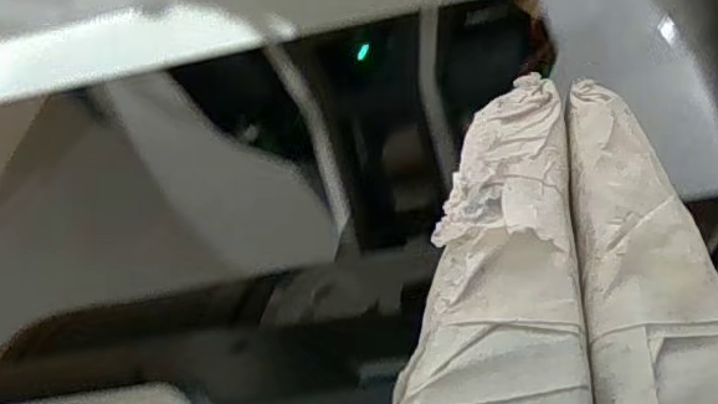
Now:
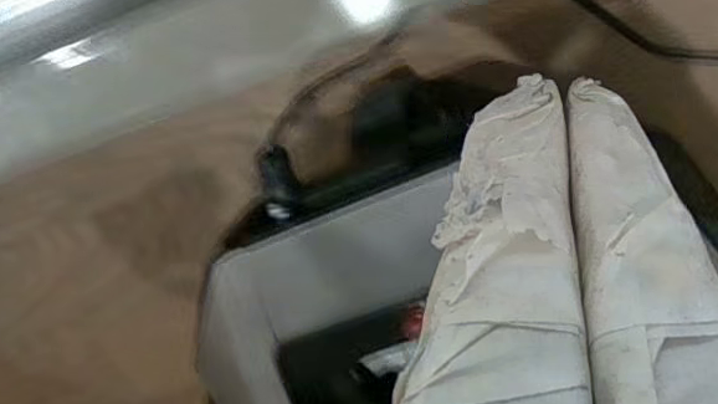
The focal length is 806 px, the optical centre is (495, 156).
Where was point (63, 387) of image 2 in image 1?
out of view
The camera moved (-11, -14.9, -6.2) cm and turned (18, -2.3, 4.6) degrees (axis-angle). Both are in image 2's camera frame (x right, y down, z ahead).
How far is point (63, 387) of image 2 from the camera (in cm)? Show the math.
Same point in image 1: out of view, so can't triangulate
Depth: about 105.5 cm
